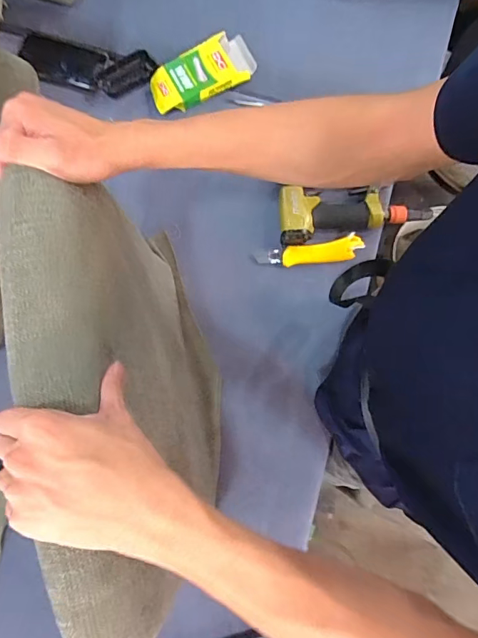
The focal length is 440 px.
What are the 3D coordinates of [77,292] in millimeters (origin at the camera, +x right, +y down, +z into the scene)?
(-128, -21, 348)

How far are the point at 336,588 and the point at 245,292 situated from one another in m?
0.513

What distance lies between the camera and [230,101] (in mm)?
809

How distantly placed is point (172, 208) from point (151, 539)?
0.578 metres

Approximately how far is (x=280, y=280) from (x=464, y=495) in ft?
1.636

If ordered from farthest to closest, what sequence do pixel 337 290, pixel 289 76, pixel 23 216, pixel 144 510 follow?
pixel 289 76 → pixel 337 290 → pixel 23 216 → pixel 144 510

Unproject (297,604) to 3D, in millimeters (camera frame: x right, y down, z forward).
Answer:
(37, 179, 276)

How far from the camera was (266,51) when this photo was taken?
42.46 inches

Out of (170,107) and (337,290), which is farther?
(170,107)

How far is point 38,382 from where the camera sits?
31.6cm

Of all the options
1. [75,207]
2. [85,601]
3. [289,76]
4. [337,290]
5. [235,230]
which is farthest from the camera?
[289,76]

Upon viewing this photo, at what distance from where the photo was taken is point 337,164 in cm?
38.6

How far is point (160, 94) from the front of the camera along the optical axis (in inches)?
30.76

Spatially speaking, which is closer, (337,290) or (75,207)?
(75,207)

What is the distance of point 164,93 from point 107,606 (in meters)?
0.766

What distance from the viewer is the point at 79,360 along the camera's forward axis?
0.334 m

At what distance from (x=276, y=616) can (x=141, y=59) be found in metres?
0.877

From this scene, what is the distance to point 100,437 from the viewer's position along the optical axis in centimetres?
29.5

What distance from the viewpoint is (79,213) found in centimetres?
38.2

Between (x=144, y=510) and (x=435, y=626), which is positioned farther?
(x=435, y=626)

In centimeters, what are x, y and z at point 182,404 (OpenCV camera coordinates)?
(-7.8, 11.7, 60.3)

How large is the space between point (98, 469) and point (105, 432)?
2.9 centimetres

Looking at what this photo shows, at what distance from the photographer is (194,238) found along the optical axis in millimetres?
750
